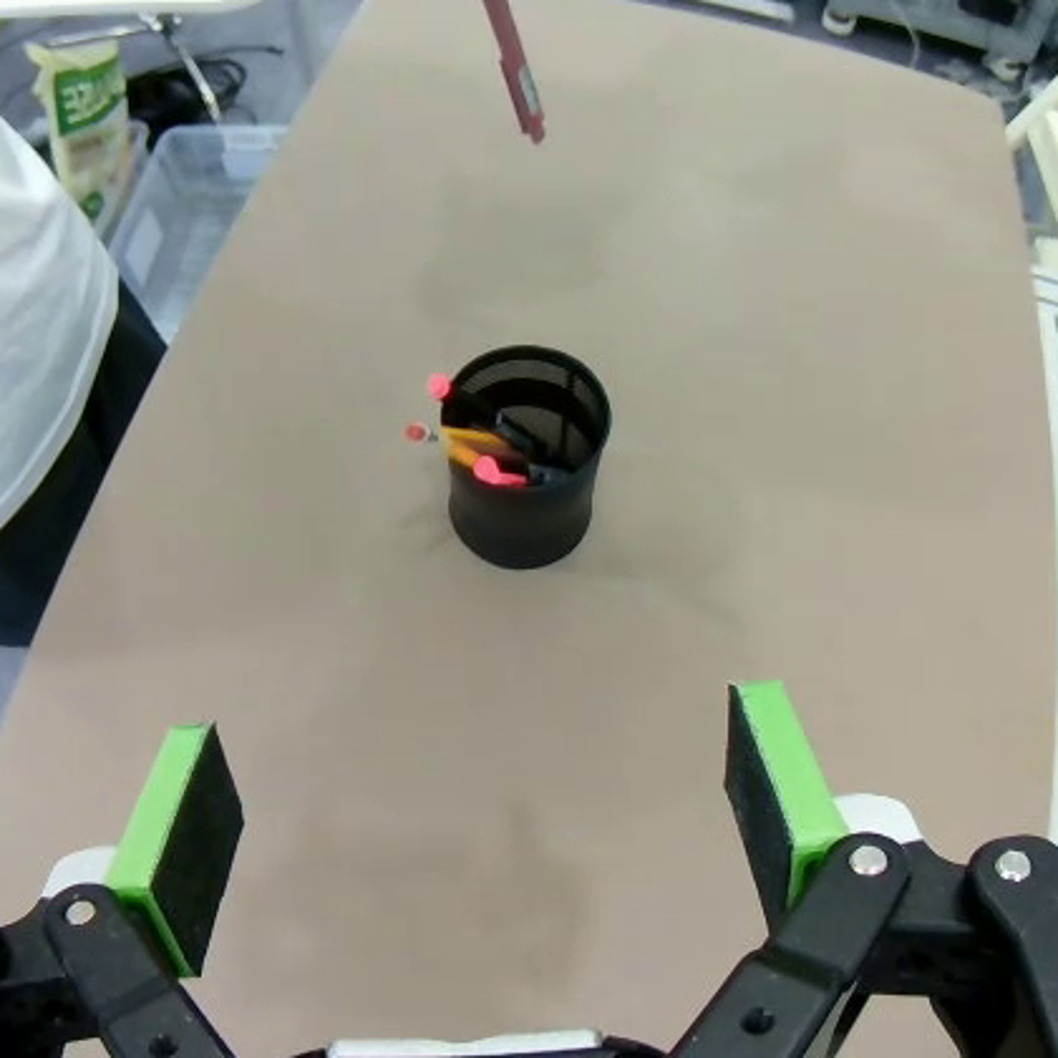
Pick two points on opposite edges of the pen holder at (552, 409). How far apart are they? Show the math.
Physical span ≈ 12.1 cm
Edge pixels: (526, 346), (526, 568)
Span in the image = 568 - 346 = 222 px
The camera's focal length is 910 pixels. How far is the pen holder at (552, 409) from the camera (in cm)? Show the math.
Depth = focal length * physical span / span in the image = 910 * 12.1 / 222 = 49.6 cm
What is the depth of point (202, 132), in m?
1.781
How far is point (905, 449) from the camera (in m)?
0.539
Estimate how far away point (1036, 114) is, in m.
1.022
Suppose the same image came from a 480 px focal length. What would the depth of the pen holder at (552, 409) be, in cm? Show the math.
Depth = focal length * physical span / span in the image = 480 * 12.1 / 222 = 26.2 cm
